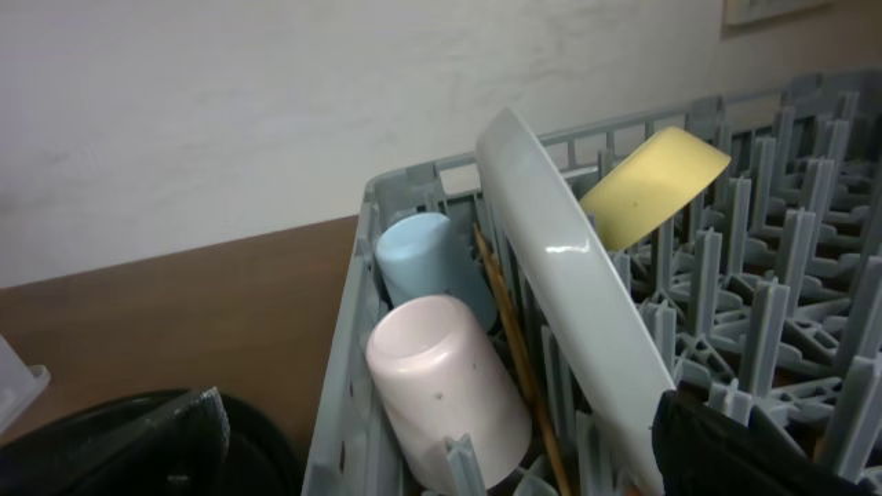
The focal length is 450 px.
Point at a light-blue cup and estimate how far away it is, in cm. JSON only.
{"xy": [427, 263], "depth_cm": 29.7}
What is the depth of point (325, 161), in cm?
60.3
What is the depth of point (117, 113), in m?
0.572
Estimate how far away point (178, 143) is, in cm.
59.2
